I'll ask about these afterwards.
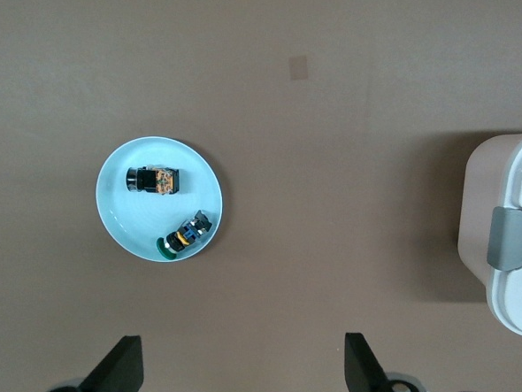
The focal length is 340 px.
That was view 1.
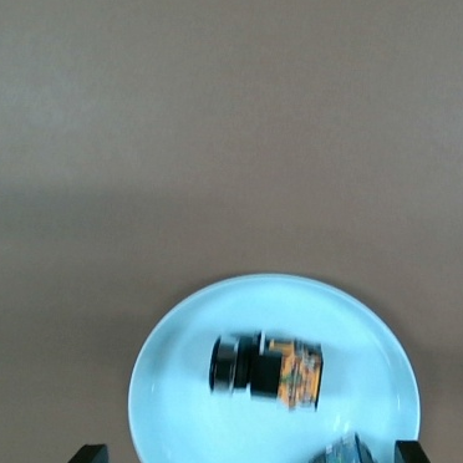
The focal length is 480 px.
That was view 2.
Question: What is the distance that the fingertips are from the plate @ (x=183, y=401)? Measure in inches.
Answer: 6.7 inches

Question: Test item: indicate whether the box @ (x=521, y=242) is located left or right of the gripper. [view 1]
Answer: Right

